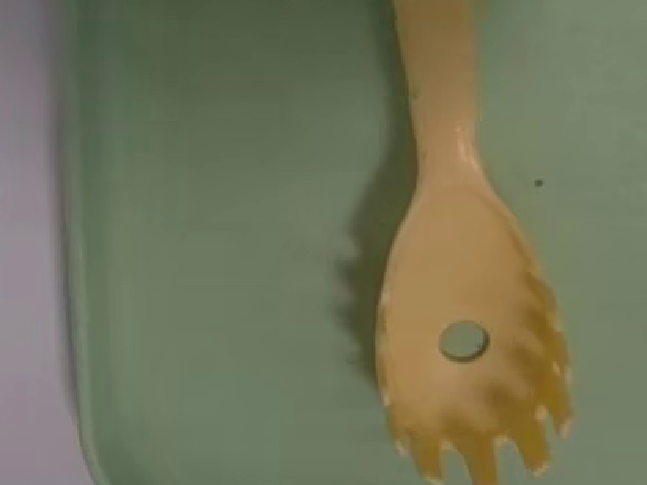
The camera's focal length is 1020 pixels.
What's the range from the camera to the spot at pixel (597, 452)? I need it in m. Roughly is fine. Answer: 0.21 m
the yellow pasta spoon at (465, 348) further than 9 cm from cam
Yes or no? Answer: Yes
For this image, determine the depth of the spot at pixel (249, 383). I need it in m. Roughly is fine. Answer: 0.21 m
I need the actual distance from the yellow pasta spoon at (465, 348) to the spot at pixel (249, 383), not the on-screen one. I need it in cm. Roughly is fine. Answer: 5 cm
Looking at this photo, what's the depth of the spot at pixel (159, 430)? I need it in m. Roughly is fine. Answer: 0.22 m
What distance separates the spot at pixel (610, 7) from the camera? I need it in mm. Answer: 185 mm
